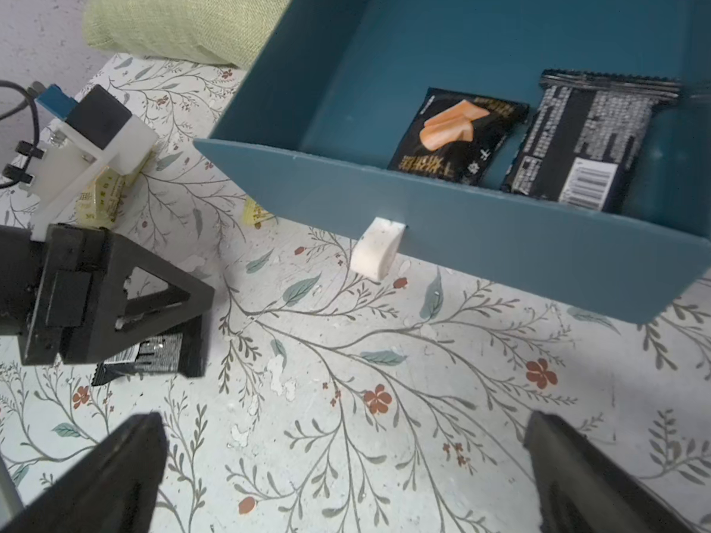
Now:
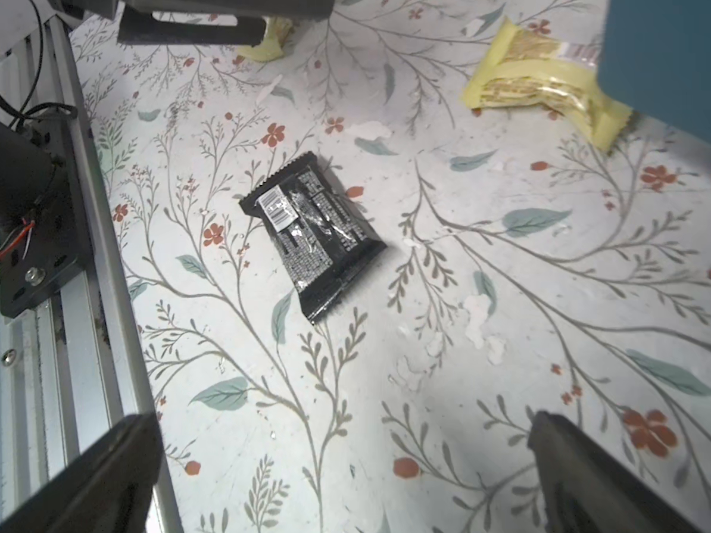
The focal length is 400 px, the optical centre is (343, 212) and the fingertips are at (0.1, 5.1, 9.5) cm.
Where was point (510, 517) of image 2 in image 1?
[313, 500]
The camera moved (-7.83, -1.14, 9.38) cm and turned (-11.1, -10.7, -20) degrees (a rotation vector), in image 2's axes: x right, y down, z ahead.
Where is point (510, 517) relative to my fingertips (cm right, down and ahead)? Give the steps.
In image 1: (313, 500)
Lens distortion: small
Corrected for the turn = (313, 500) rotated by (11.1, 10.7, 20) degrees = (313, 382)
Disparity in x = 313 - 510 = -197 px
Pixels from centre = 313 - 343 = -30 px
Depth = (focal length × move right - pixels from centre × move ahead) / disparity = (400 × (-7.83) - (-30) × 9.38) / (-197) = (-3132 - (-281.4)) / (-197) = -2850.6 / (-197) = 14.5 cm
Right of the camera ≈ 6.1 cm
Down from the camera ≈ 10.4 cm
Offset = (right, down, depth) - fingertips = (6.1, 10.4, 14.5) - (0.1, 5.1, 9.5) = (6.0, 5.3, 5.0) cm
If I closed now, would that point be between the fingertips? no
